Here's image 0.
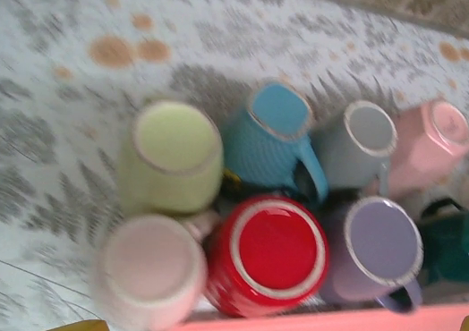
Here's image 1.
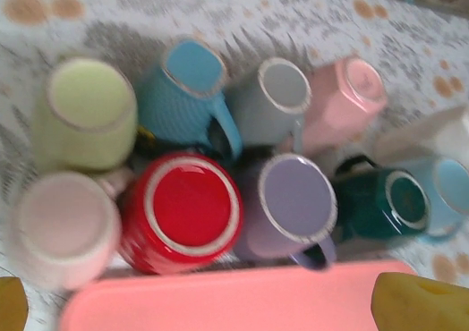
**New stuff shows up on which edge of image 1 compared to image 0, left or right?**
Right

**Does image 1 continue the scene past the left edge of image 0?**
No

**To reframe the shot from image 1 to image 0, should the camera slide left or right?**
Left

